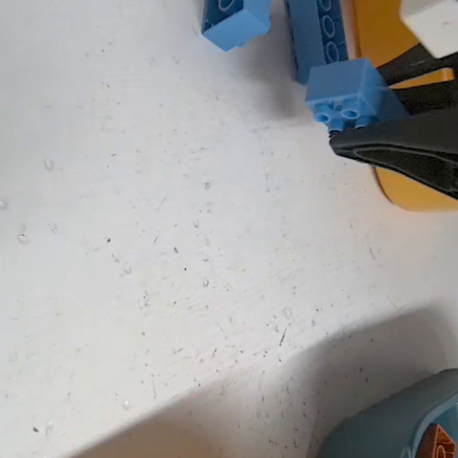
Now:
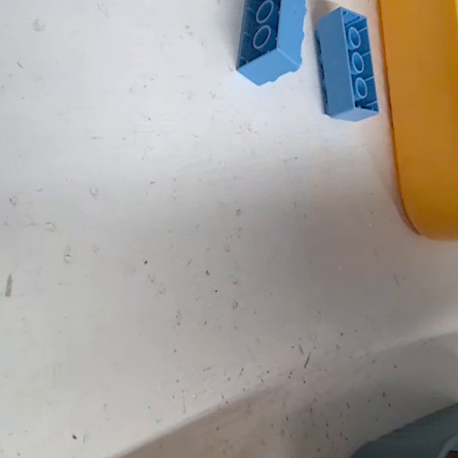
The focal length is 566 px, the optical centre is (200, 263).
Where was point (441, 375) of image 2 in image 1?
[418, 348]
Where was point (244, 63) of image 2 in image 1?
[210, 26]
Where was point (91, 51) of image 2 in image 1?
[42, 12]
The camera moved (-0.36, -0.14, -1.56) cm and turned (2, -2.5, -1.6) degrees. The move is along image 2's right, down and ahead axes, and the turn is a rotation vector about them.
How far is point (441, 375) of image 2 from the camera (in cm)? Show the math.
In image 1: (418, 348)
Lens distortion: small, but non-square pixels can throw off triangulation
Depth ≈ 45.2 cm
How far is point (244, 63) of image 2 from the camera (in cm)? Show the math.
In image 1: (210, 26)
Lens distortion: small, but non-square pixels can throw off triangulation
Depth ≈ 32.7 cm
